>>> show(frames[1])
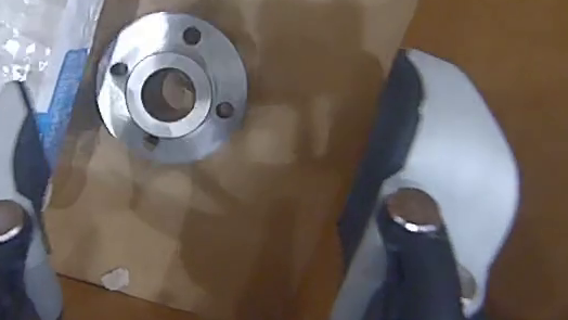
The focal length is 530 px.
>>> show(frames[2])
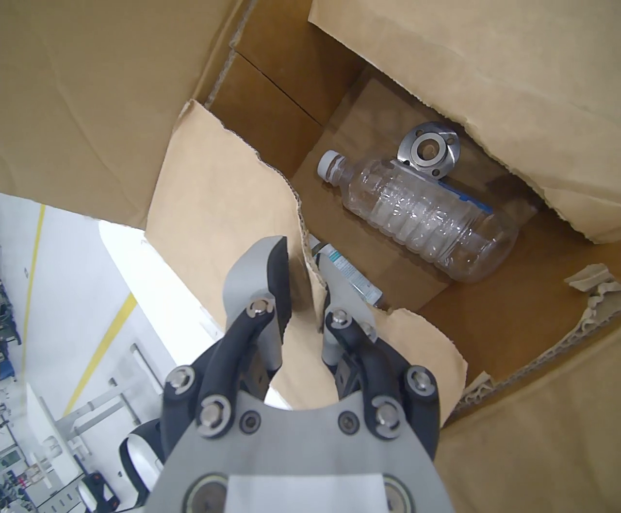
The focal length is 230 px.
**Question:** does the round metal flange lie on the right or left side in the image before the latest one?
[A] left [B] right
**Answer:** A

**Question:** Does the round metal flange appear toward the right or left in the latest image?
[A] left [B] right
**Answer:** B

